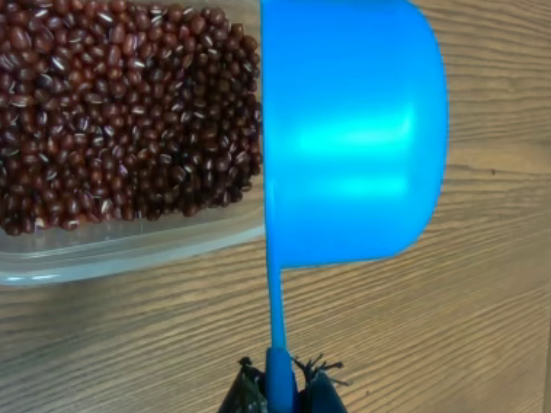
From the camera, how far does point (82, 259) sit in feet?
0.571

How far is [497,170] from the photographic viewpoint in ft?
1.485

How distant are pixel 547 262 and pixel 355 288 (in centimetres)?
31.3

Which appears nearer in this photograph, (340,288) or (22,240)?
(22,240)

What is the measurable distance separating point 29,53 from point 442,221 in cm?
34.1

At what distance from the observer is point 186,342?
0.284 meters

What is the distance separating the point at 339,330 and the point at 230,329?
0.098 m

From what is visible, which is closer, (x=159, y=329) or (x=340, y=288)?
(x=159, y=329)

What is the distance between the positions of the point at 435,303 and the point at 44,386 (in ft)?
1.054

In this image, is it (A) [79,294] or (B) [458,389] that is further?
(B) [458,389]

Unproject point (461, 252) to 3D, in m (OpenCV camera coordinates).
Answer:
(0.176, 0.043, 0.435)

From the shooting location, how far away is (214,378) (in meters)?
0.299

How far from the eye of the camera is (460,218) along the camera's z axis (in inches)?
16.88

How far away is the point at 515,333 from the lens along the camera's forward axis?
516mm

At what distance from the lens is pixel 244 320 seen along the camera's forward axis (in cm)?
30.7

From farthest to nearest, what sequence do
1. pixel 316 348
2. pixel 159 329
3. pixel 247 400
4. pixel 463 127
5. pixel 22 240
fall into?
pixel 463 127
pixel 316 348
pixel 159 329
pixel 22 240
pixel 247 400

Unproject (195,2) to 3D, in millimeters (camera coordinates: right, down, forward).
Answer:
(-35, -91, 214)

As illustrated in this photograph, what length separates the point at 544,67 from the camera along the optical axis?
47.7 cm

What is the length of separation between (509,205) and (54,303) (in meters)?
0.425

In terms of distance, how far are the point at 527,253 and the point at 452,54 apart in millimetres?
249

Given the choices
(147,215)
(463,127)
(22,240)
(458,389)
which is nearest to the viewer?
(22,240)

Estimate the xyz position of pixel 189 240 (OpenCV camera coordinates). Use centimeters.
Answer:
(-3.6, 1.5, 20.1)

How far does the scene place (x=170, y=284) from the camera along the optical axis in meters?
0.274
